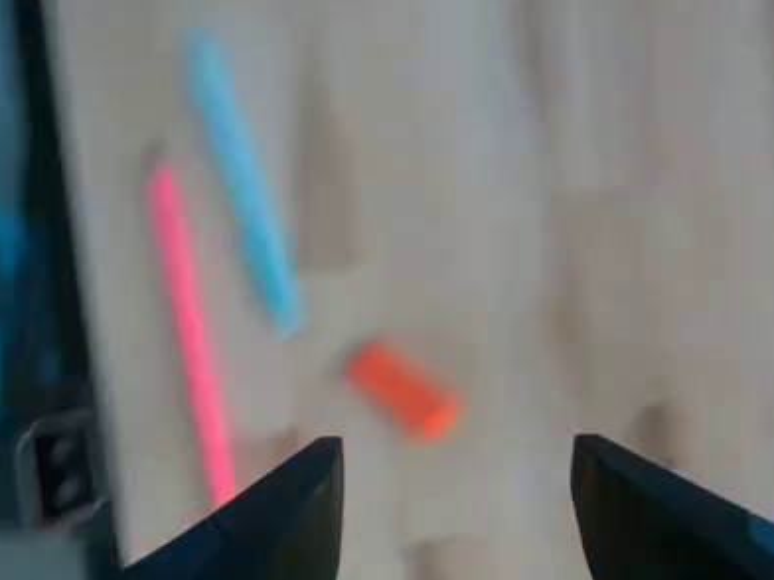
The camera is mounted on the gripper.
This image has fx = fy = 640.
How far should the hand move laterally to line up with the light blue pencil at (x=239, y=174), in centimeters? Left by 9 centimeters.
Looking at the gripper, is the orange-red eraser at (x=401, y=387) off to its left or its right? Left.
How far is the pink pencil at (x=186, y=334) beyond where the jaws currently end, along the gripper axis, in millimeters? 183 millimeters.
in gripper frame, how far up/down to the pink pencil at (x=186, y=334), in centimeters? Shift 4 centimeters down.
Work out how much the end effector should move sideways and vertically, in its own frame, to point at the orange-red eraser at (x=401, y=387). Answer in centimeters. Left by 1 centimeter; down by 6 centimeters.
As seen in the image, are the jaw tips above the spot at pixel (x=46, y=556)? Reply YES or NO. YES.
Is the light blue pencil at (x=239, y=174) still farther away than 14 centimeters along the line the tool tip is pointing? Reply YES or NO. YES.
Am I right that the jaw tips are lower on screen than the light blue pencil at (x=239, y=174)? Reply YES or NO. YES.
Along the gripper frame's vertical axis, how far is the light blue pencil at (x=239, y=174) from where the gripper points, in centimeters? Up by 3 centimeters.
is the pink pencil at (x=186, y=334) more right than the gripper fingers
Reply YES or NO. NO.
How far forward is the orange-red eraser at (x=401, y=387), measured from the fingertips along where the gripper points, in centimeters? 16 centimeters.
